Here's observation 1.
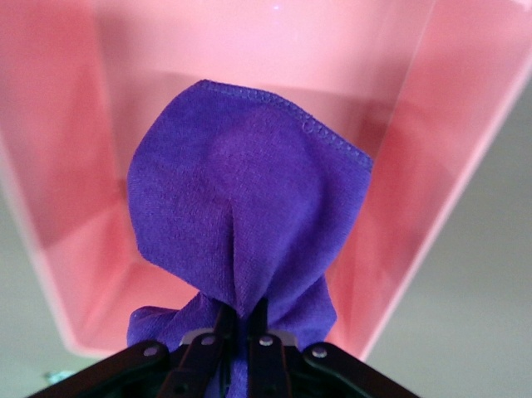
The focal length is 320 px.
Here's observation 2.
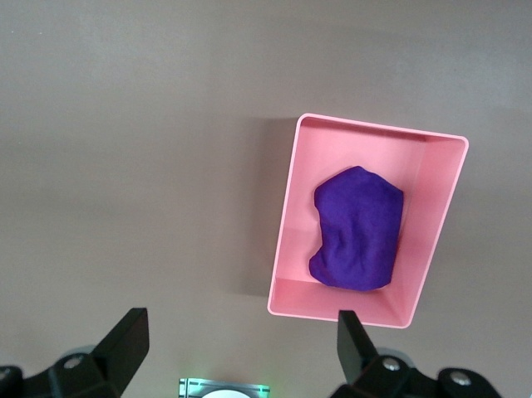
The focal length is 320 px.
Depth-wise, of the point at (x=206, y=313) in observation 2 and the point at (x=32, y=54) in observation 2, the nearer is the point at (x=32, y=54) in observation 2.
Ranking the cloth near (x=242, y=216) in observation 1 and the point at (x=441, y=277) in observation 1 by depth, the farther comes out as the point at (x=441, y=277) in observation 1.
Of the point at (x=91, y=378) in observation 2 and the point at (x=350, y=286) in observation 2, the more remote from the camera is the point at (x=350, y=286) in observation 2.
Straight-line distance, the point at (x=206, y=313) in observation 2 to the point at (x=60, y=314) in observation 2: 11.6 inches.
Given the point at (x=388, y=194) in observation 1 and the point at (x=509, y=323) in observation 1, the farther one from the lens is the point at (x=509, y=323) in observation 1.
